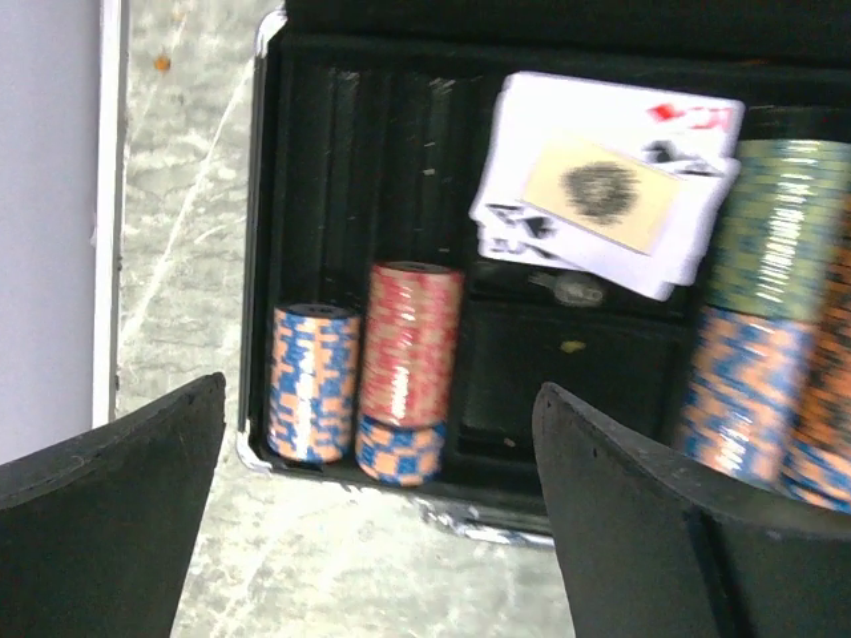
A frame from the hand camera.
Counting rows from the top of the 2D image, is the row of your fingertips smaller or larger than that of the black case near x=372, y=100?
larger

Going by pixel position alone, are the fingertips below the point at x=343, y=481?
no

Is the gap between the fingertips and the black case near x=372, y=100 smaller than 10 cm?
no

